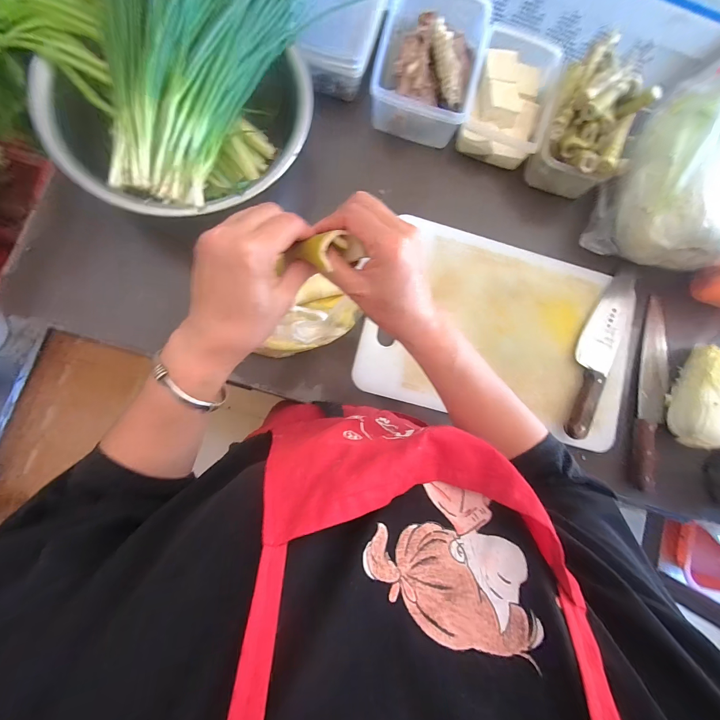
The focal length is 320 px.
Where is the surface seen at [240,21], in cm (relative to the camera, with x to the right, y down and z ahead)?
(-15.0, -42.5, 40.6)

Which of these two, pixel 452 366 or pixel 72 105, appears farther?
pixel 72 105

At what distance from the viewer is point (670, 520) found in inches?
26.80

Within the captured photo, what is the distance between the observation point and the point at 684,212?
0.44 metres

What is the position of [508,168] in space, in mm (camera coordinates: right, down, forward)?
(252, -324, 548)

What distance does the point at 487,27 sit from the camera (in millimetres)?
503

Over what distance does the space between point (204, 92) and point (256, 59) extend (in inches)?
3.45

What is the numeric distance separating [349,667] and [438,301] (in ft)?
1.55

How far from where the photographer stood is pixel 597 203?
1.793ft

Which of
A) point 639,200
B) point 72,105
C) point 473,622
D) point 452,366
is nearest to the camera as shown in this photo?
point 473,622

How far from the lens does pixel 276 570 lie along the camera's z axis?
17.4 cm

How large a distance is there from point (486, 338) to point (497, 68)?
0.43 m

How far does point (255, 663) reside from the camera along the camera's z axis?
140 millimetres

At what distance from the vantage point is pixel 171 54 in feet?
1.27

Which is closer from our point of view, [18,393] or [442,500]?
[442,500]

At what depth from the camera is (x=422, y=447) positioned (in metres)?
0.22

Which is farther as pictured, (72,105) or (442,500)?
(72,105)

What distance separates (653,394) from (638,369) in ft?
0.15

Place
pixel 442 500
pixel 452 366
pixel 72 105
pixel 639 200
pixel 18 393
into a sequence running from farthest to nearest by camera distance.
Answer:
1. pixel 18 393
2. pixel 639 200
3. pixel 72 105
4. pixel 452 366
5. pixel 442 500

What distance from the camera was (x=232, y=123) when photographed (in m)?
0.45

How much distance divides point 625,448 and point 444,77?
25.43 inches

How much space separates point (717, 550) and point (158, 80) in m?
1.30

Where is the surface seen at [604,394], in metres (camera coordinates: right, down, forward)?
(0.381, 0.053, 0.504)
